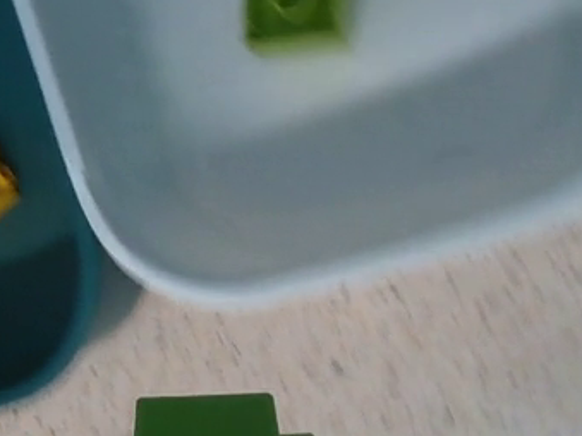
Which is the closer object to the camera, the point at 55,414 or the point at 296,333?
the point at 296,333

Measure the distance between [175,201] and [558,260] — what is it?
0.128 meters

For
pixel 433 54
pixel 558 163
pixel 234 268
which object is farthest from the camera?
pixel 433 54

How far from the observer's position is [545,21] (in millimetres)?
220

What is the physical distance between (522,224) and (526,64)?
0.077 m

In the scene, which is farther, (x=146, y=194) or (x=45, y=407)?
(x=45, y=407)

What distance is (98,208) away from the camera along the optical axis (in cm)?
19.1

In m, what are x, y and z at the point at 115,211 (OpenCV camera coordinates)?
(-0.052, -0.002, 0.196)

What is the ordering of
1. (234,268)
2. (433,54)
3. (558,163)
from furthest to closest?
(433,54) → (234,268) → (558,163)

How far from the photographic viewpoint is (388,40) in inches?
9.17

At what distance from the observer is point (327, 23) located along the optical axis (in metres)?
0.215

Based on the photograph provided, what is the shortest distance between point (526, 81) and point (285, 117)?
7.8 cm

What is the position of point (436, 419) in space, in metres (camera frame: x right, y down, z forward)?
(0.051, 0.071, 0.236)

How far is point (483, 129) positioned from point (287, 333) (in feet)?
0.321

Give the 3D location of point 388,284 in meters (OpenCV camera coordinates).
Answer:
(0.034, 0.024, 0.239)

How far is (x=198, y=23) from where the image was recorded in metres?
0.249

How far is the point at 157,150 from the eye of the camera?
234 mm

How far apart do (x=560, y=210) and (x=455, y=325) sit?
0.082 meters

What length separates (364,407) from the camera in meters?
0.243

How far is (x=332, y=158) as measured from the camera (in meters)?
0.238

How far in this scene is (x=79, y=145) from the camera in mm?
192

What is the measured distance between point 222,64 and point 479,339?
0.433ft

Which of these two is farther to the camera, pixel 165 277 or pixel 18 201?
pixel 18 201
